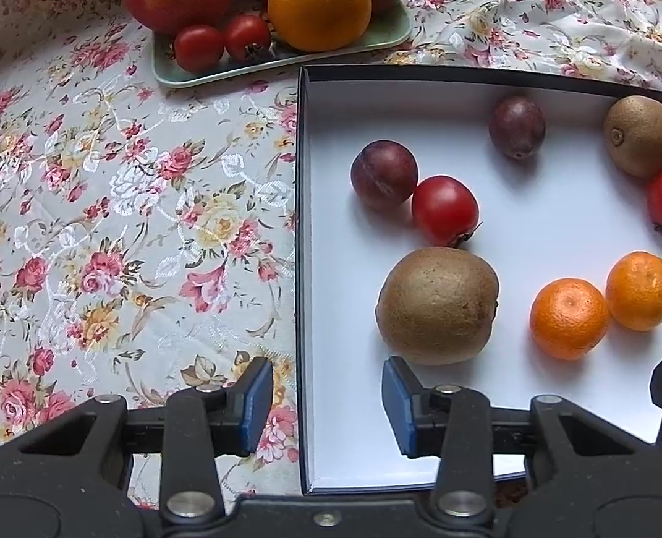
### Roughly how much farther back than the spot at pixel <379, 461> is the spot at pixel <277, 4> in centimetres? Number only.
5

### What's farther from the viewpoint: the spot at pixel <185, 338> or the spot at pixel <554, 511>?
spot at pixel <185, 338>

### distance from camera to the green tray at <387, 34> in centimetres? Number only.
30

### What is the depth value of the spot at pixel <654, 316> in centimetres? Number only.
20

### what is distance between the green tray at <387, 34> and the spot at pixel <421, 60>
(in centimetres) Number only.
4

### I want to know how far the spot at pixel <49, 158> is from the camera. (in centimetres) Number only.
27

